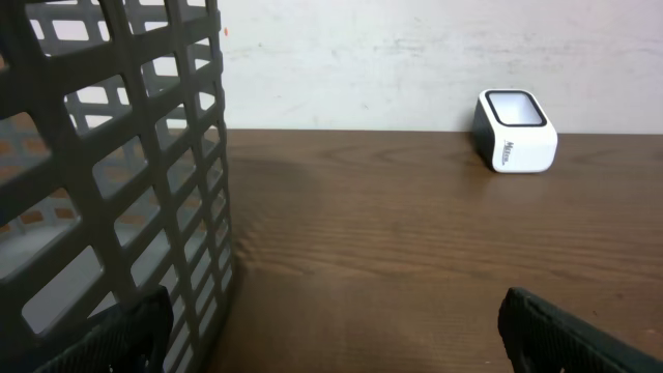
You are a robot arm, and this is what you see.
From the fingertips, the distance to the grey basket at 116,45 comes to 11.0 cm.
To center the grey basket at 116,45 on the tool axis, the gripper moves 7.2 cm to the left and 6.6 cm up.
